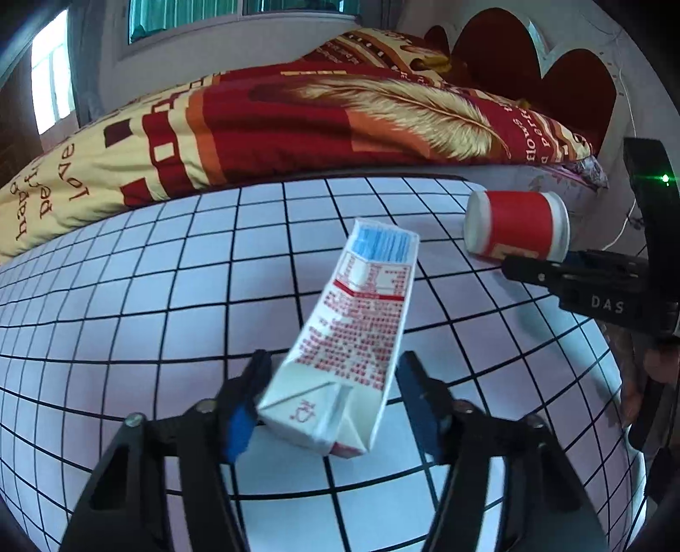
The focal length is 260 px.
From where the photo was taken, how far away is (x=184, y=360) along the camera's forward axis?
5.07 inches

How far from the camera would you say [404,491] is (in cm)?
9.1

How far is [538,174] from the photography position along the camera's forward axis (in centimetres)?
37.6

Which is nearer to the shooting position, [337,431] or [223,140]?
[337,431]

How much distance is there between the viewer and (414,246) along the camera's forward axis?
0.405 feet

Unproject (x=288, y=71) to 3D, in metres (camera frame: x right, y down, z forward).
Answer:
(-0.111, -0.552, 0.479)

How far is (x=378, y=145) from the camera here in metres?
0.28

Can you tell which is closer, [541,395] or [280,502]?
[280,502]

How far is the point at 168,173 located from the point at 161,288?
0.551 ft

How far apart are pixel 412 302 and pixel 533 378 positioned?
0.332ft

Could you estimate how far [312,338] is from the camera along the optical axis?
8.8 centimetres

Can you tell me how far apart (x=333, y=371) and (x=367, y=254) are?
60mm

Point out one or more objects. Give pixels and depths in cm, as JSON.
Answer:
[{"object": "checked table", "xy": [128, 297], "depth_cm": 15.3}, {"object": "bed", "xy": [297, 118], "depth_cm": 24.7}, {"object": "carton", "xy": [352, 339], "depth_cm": 9.0}]

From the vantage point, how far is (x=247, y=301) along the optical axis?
158 mm

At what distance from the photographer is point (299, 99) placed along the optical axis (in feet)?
0.82

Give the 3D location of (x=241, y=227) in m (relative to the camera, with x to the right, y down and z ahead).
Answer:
(-0.077, -0.052, 0.206)

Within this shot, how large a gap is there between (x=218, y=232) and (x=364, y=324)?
16.6cm

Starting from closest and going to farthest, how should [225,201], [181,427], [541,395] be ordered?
[181,427] → [541,395] → [225,201]
